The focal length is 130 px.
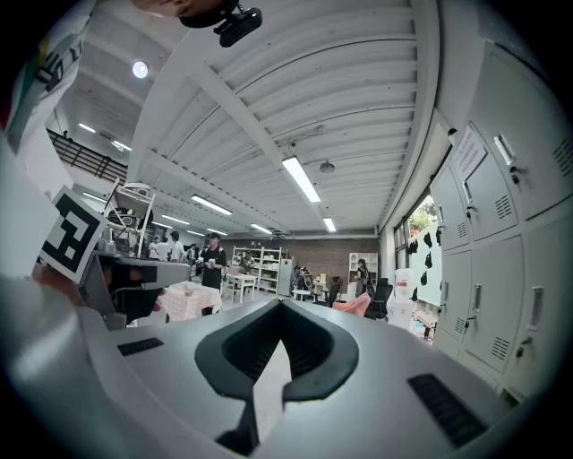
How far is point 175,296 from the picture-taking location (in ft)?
4.280

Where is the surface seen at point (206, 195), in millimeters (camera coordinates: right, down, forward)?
(-2016, -959, 3196)

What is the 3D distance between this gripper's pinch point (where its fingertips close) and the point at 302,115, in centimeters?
176.2

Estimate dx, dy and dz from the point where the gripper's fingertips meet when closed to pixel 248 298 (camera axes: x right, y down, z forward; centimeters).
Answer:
(-103.7, 191.4, 361.6)

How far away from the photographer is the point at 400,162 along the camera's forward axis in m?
1.559

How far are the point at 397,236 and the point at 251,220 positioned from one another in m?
4.583

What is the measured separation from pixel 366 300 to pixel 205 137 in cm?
340.1

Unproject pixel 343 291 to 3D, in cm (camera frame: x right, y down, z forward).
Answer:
(194.1, 192.6, 400.1)

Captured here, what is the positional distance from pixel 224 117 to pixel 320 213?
9.494 feet

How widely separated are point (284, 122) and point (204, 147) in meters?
1.293

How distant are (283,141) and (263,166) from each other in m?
0.656

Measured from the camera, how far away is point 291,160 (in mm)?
1519

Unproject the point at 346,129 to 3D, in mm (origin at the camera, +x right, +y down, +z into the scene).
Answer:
(742, -1227, 1301)

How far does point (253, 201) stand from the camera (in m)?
3.488

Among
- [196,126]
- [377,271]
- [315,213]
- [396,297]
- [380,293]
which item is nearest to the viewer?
[196,126]

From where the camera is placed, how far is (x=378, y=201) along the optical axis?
2756 mm

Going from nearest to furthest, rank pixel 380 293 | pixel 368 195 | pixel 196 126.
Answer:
pixel 196 126, pixel 380 293, pixel 368 195

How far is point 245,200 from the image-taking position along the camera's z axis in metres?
3.475

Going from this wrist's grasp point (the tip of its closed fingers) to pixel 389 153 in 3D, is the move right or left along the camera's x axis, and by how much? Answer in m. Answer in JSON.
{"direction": "right", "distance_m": 1.517}

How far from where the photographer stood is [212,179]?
2.599m

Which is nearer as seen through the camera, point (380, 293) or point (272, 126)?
point (272, 126)

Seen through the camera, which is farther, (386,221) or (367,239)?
(367,239)

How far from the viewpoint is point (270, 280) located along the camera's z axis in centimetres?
515.2

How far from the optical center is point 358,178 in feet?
7.054

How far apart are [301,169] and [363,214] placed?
278.6 cm

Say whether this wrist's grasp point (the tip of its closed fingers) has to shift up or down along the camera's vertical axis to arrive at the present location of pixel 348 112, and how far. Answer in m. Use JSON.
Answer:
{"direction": "up", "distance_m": 1.339}

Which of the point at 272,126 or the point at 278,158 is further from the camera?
the point at 278,158
